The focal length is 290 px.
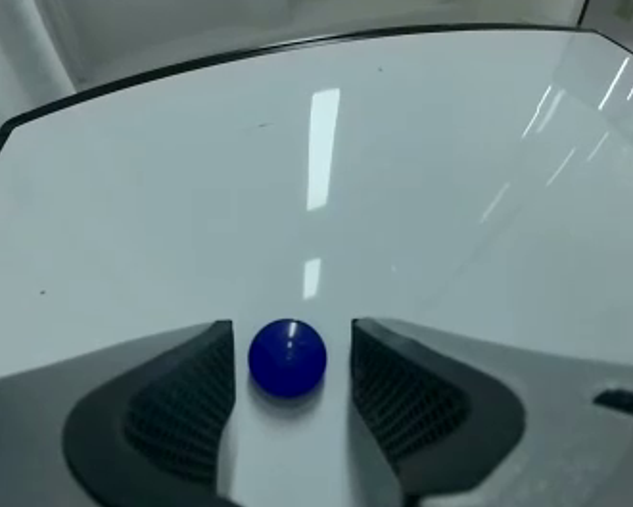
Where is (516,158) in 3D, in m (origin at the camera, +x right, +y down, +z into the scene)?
(0.151, -0.063, 0.186)

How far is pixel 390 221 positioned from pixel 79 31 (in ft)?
6.652

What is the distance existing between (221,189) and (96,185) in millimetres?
95

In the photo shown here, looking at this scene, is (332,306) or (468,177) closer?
(332,306)

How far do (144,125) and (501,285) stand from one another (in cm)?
27.2

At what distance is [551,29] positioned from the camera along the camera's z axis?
0.384 meters

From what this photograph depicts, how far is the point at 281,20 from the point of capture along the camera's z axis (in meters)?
1.514

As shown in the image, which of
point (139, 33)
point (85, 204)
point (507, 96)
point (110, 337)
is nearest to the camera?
point (110, 337)

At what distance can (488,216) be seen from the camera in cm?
16.1

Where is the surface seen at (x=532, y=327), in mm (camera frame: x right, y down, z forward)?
(105, 41, 129)

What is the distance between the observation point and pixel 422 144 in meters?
0.190

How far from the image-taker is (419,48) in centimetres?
27.7

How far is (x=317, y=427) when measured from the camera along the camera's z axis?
0.112 m

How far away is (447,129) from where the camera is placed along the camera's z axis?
0.200 meters

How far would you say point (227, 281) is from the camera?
14.0 centimetres

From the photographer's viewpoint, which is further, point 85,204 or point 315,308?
point 85,204

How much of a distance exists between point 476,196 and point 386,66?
17.6 cm
